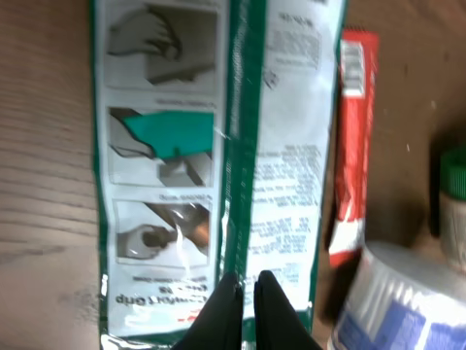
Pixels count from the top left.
(1) fingertips—the red wrapper near 359,42 distance?
a. 40.9 centimeters
b. 26.3 centimeters
c. 16.9 centimeters
Solution: c. 16.9 centimeters
(2) Is the green-and-white package near 216,68 less than 20 centimeters away from the gripper tips or not?
a. Yes
b. No
Solution: a. Yes
